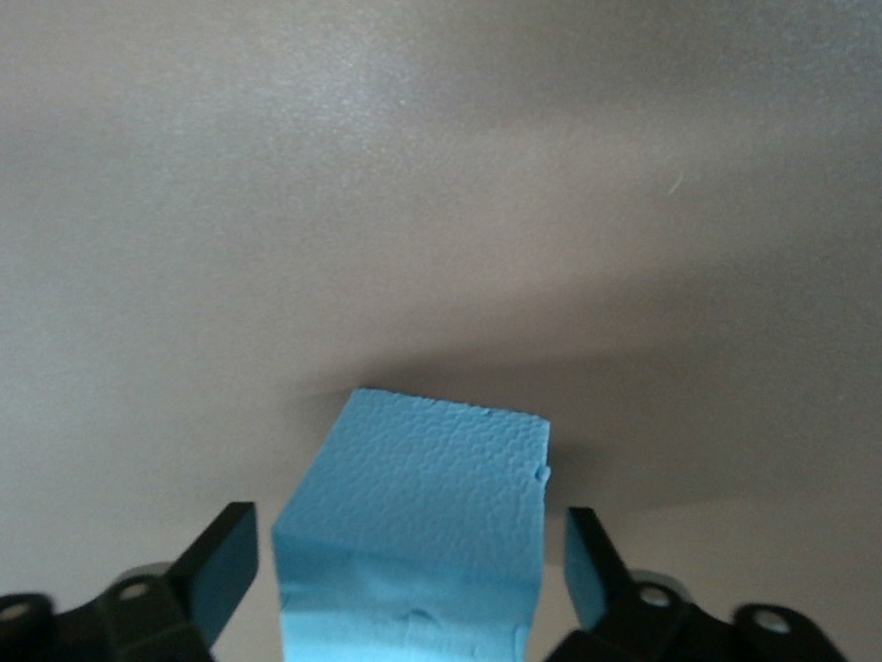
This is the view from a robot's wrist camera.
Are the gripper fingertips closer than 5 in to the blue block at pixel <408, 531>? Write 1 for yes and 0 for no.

1

